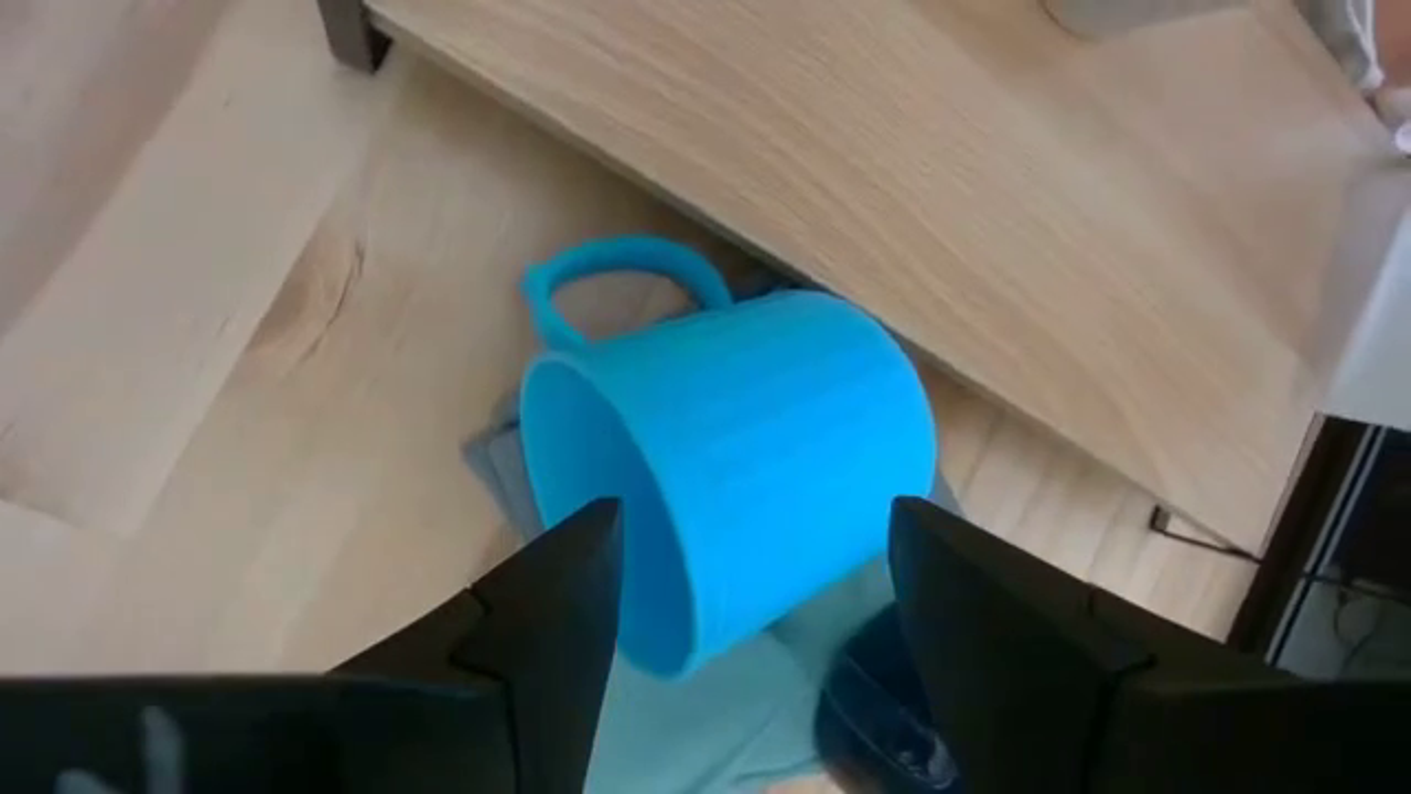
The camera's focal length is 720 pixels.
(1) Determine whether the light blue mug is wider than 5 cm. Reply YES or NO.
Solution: YES.
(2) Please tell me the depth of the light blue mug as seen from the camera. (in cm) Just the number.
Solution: 16.1
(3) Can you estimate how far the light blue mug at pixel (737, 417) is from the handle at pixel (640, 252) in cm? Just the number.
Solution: 8.9
